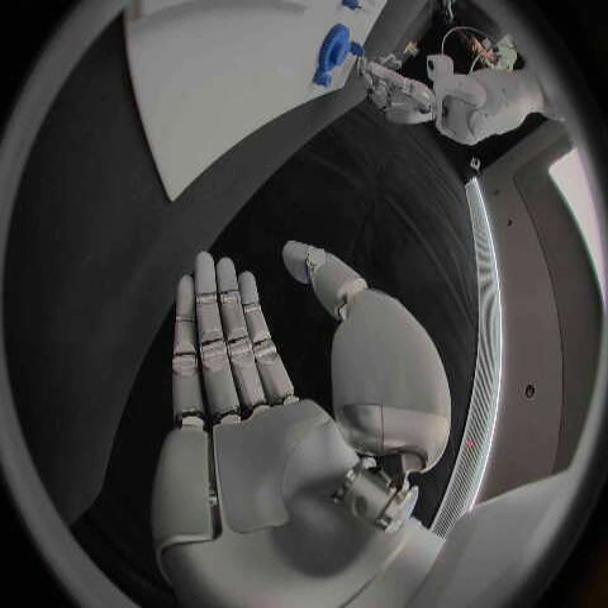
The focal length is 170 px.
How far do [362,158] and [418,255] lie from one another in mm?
529

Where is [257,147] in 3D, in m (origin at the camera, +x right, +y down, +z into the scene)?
(-0.056, -0.170, 0.190)

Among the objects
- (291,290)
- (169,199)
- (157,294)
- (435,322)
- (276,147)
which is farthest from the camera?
(435,322)

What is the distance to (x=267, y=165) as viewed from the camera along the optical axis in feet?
0.822

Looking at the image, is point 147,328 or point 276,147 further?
point 276,147

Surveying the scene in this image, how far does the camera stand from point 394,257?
0.704 metres

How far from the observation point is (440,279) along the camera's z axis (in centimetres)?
78.5

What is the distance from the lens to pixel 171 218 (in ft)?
0.425

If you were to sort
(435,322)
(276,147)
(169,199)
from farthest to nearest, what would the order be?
1. (435,322)
2. (276,147)
3. (169,199)

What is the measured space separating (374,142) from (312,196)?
729 mm

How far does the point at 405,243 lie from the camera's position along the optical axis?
2.450 ft

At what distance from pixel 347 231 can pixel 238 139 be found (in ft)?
1.923

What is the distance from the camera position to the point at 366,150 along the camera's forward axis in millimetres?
827

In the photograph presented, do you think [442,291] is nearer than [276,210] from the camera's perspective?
No

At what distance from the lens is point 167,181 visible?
96 millimetres

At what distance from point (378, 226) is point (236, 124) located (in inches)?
29.37

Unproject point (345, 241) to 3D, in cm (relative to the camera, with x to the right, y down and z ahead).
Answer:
(18.2, -19.8, 64.3)

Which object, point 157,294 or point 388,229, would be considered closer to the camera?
point 157,294

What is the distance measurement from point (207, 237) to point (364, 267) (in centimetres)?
58.3

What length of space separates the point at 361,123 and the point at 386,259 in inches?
35.08

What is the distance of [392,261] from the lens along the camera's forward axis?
27.37 inches

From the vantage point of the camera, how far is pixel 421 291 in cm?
71.5

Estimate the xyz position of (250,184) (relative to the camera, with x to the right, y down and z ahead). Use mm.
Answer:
(-78, -153, 240)
